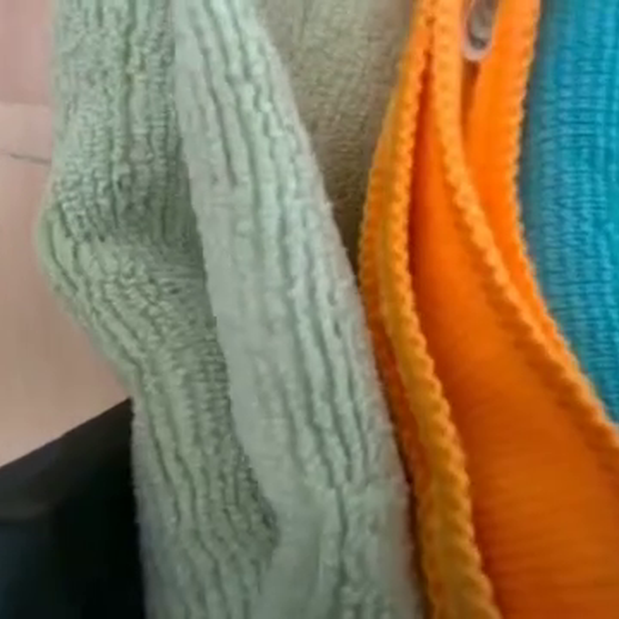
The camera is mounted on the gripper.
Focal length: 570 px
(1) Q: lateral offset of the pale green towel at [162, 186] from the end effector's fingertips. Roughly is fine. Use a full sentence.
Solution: Lining my fingers up with the pale green towel at [162, 186] takes a sideways move of 3 cm left.
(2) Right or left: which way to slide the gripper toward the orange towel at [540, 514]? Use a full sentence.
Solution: The orange towel at [540, 514] is positioned to the gripper's right.
